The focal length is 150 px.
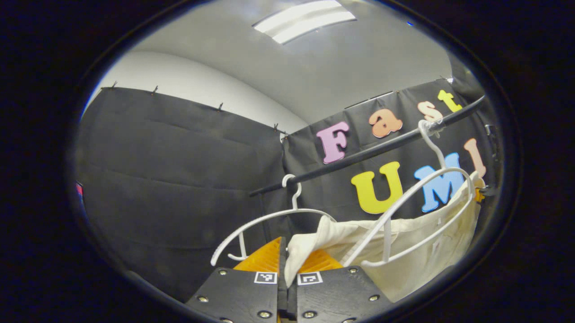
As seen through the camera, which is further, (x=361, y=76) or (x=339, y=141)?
(x=361, y=76)

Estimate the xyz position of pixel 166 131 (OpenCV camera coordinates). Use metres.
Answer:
(-0.702, -0.212, 0.594)

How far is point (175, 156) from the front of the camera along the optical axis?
605 mm

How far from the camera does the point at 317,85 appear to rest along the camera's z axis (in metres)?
2.09

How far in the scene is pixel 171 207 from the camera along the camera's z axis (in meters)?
0.48

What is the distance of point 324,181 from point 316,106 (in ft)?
7.15

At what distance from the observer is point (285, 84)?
83.40 inches

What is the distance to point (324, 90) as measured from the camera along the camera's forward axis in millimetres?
2193

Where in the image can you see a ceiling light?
[307, 24]

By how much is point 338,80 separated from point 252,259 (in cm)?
261.9

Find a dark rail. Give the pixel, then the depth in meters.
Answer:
[368, 153], 0.231 meters

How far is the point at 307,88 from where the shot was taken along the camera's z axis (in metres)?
2.18

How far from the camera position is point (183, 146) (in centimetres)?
66.9

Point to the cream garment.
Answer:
(404, 242)

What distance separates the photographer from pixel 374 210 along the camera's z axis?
25.27 inches

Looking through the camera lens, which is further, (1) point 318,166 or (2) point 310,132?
(2) point 310,132

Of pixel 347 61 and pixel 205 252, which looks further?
pixel 347 61

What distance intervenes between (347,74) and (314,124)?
4.971ft

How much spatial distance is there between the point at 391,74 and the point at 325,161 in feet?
7.38

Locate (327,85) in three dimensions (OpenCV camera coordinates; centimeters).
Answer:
(67.7, -152.6, 206.1)
